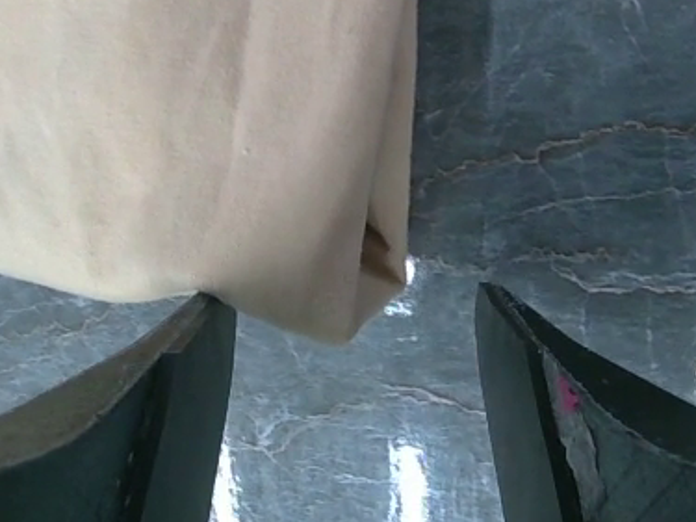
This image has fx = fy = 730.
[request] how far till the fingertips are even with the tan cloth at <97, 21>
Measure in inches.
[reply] 1.5 inches ahead.
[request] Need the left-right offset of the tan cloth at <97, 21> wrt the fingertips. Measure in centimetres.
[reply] Roughly 5.0 centimetres to the left.
